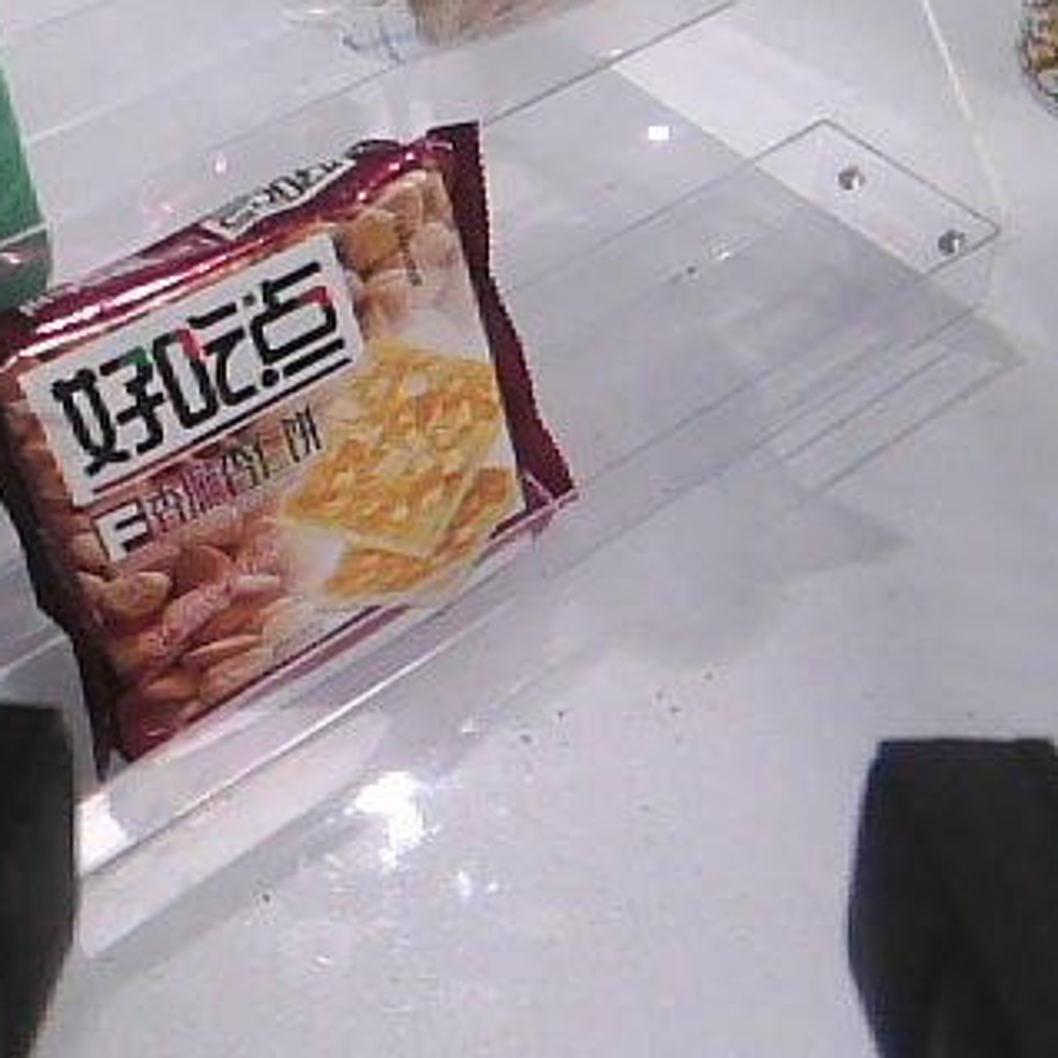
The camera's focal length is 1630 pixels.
### Depth reading at the maroon-edged cracker packet? Measure in centimeters.
38.4

### Give me the width of the maroon-edged cracker packet, please. Measure in centimeters.
13.2

